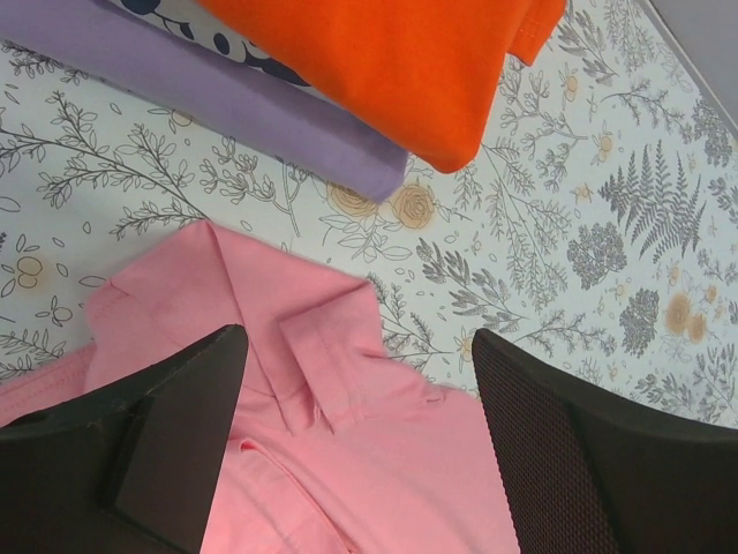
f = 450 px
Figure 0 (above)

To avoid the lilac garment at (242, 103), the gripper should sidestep right.
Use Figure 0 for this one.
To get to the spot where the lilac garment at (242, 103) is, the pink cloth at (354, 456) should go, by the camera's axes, 0.049m to the left, 0.186m up and 0.079m back.
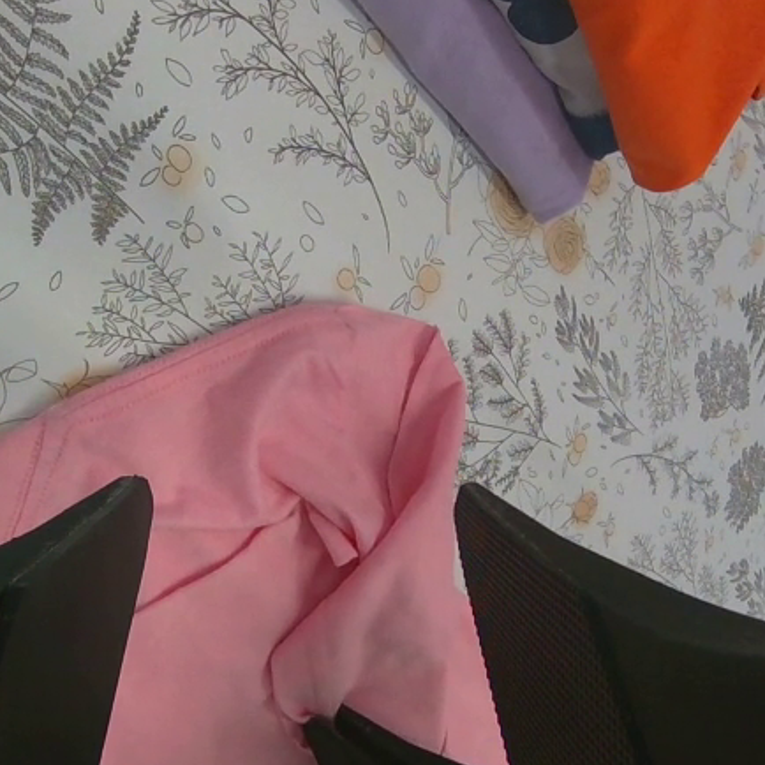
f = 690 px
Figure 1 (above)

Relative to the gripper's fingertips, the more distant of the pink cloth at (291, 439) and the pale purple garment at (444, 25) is the pale purple garment.
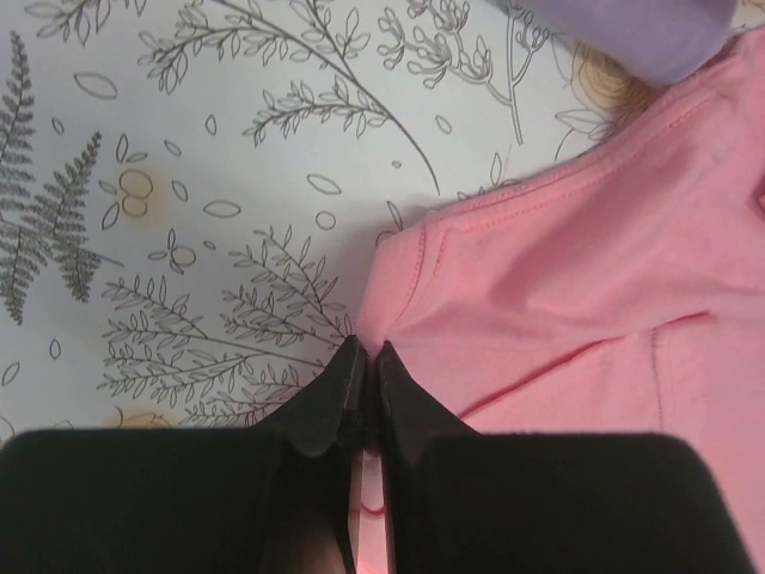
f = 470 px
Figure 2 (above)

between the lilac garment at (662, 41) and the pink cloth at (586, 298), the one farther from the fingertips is the lilac garment.
